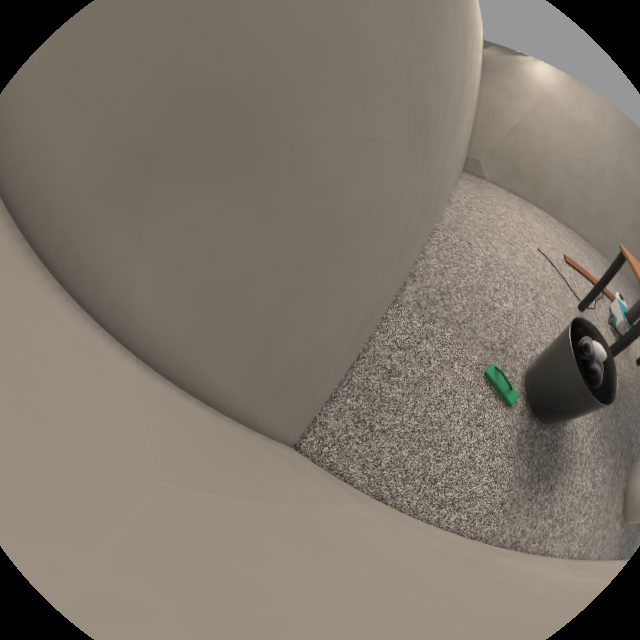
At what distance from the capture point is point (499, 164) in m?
2.399

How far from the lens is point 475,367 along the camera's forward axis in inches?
42.39

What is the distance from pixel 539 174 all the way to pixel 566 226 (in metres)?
1.015

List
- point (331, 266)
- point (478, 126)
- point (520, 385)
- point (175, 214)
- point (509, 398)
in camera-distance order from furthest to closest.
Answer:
point (478, 126) > point (520, 385) > point (509, 398) > point (331, 266) > point (175, 214)

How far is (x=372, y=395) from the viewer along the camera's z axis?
3.427 feet

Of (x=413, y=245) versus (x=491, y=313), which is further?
(x=491, y=313)

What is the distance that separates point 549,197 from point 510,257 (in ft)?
8.099

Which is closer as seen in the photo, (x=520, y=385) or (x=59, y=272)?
(x=59, y=272)

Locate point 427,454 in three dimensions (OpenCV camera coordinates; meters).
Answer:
(0.480, 0.600, 0.860)

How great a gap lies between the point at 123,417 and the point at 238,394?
301 mm

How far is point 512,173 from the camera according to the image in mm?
2347

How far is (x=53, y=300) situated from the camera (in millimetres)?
64

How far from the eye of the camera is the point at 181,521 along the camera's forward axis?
1.56 inches

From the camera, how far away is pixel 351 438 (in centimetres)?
93.6

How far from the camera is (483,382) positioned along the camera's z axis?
102.3 cm

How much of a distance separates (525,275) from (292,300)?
2161 millimetres

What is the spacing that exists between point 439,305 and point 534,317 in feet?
2.788

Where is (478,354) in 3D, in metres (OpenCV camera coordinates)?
(0.896, 0.195, 1.118)

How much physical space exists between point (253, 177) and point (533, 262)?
2578 millimetres

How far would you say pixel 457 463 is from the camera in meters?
0.813

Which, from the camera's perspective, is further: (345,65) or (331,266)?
(331,266)

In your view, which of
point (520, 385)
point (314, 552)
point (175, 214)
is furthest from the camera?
point (520, 385)

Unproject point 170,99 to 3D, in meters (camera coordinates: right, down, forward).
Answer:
(-0.100, -0.147, 0.084)
